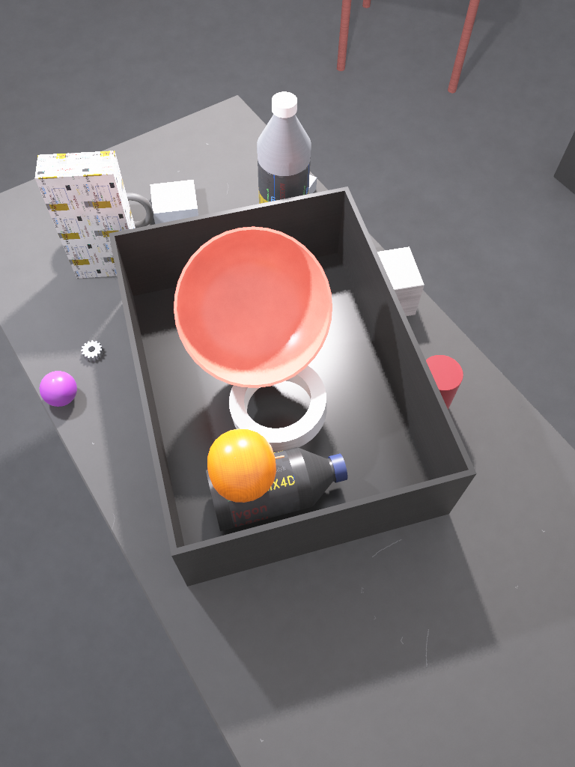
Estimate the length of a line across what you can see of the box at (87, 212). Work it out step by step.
True size: about 9.4 cm
Opposite edges: (53, 222), (127, 202)
Size in pixels = sqrt((127 - 53)^2 + (222 - 202)^2) = 77 px
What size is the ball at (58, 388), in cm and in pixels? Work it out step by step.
True size: about 4.1 cm
Opposite edges: (40, 388), (76, 388)
Size in pixels = 76 - 40 = 36 px
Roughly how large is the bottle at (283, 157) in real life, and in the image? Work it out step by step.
True size: about 13.0 cm
Opposite edges: (282, 92), (285, 197)
Size in pixels = sqrt((285 - 282)^2 + (197 - 92)^2) = 105 px
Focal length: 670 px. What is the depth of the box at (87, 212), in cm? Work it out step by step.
Depth = focal length * true size / size in pixels = 670 * 9.4 / 77 = 81.8 cm
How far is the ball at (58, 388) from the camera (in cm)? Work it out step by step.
Depth = focal length * true size / size in pixels = 670 * 4.1 / 36 = 76.3 cm
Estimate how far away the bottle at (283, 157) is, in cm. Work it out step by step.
Depth = focal length * true size / size in pixels = 670 * 13.0 / 105 = 83.0 cm
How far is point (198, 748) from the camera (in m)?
1.249
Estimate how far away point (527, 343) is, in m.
1.709
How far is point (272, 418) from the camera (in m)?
0.804
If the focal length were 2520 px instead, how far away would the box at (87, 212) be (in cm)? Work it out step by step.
Depth = focal length * true size / size in pixels = 2520 * 9.4 / 77 = 307.6 cm
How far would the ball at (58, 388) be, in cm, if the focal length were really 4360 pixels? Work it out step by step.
Depth = focal length * true size / size in pixels = 4360 * 4.1 / 36 = 496.6 cm
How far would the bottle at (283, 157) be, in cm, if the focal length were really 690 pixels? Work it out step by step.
Depth = focal length * true size / size in pixels = 690 * 13.0 / 105 = 85.4 cm
